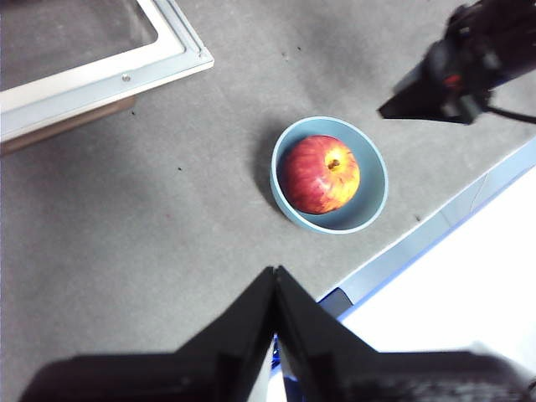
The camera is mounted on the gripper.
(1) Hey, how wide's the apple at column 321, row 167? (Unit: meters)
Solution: about 0.073 m
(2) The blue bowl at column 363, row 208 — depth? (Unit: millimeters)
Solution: about 380 mm
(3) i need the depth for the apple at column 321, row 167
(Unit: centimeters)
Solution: about 34.8 cm
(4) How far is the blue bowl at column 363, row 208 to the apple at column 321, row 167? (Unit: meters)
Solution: about 0.068 m
